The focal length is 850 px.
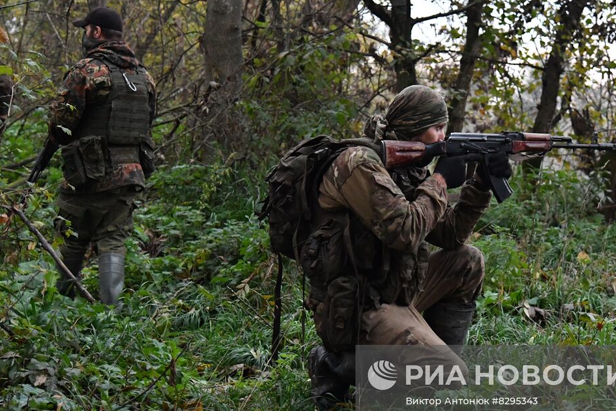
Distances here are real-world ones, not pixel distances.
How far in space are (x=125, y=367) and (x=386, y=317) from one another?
4.26ft

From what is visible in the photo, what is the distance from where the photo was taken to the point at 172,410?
380 centimetres

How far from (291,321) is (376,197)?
1711 mm

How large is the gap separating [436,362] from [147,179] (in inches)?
180

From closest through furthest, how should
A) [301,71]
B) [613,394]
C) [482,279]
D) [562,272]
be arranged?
1. [613,394]
2. [482,279]
3. [562,272]
4. [301,71]

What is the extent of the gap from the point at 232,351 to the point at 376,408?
123 centimetres

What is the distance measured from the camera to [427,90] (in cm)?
414

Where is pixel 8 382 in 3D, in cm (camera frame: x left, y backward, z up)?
(130, -378, -77)

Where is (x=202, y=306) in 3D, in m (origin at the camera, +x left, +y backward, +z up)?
(0.68, -5.61, -0.66)

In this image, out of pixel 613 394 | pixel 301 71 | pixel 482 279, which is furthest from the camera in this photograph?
pixel 301 71

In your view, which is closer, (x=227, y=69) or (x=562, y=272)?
(x=562, y=272)

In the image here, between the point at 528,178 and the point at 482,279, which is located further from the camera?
the point at 528,178

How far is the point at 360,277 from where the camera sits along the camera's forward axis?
156 inches

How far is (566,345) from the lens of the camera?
4.26m

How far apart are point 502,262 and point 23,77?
3548mm

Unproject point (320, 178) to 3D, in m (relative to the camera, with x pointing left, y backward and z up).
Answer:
(-0.06, -4.02, 0.13)

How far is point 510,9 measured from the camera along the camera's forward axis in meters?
8.41

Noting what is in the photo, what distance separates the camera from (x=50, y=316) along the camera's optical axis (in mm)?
4362

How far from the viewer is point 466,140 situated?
4131 mm

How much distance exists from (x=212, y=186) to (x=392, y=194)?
375cm

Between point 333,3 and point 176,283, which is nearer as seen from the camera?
point 176,283

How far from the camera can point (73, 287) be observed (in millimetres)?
5543

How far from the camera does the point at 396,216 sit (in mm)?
3747
